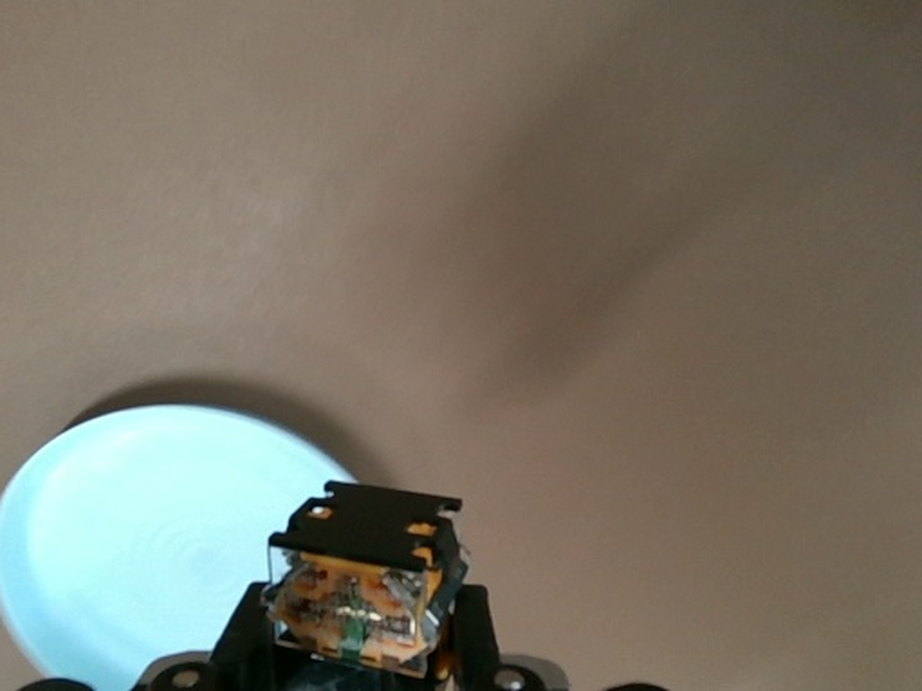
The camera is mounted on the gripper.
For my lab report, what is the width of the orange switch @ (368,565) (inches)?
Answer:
1.5 inches
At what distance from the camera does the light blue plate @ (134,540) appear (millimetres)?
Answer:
315 millimetres
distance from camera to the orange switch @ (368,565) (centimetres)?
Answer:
12.6 centimetres
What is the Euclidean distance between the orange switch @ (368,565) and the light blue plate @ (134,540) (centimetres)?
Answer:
22.6 centimetres
